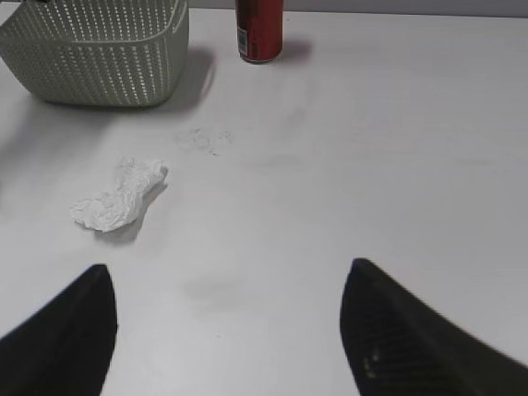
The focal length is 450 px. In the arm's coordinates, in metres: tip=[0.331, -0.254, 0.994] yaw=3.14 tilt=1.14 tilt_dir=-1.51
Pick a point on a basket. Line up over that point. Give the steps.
Basket: pixel (95, 47)
Spot straight below the gripper: below the image
Offset right in the image ≈ -0.139 m
Offset up in the image ≈ 0.344 m
Image right, in the arm's axes = (cos(yaw), sin(yaw)) = (cos(3.14), sin(3.14)) = (-1.000, 0.002)
Image up, in the arm's axes = (-sin(yaw), cos(yaw)) = (-0.002, -1.000)
Move = offset right × image right + offset up × image up = -0.139 × (-1.000, 0.002) + 0.344 × (-0.002, -1.000) = (0.138, -0.344) m
New position = tip + move = (0.331, -0.254) + (0.138, -0.344) = (0.469, -0.598) m
Distance to move = √(0.138² + (-0.344)²) = 0.371 m
Lined up to begin with (within 0.02 m)? 0.371 ≥ 0.02, so no
